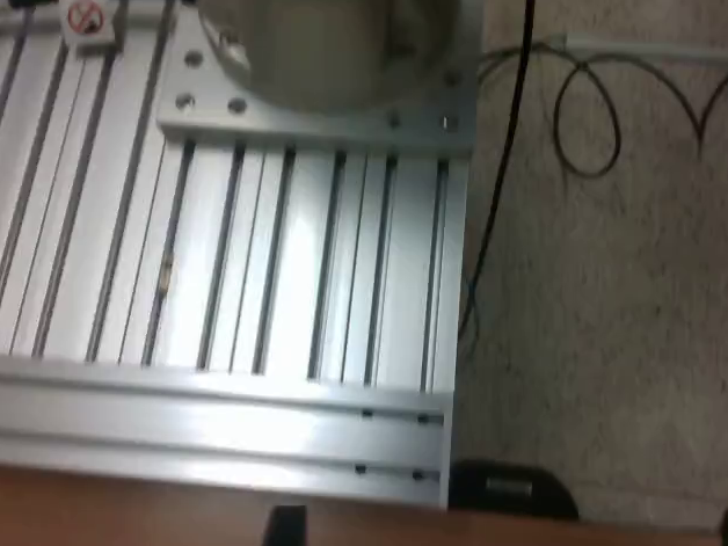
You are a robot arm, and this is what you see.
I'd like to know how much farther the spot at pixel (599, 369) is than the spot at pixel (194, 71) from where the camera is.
Depth difference is 74.8 cm.
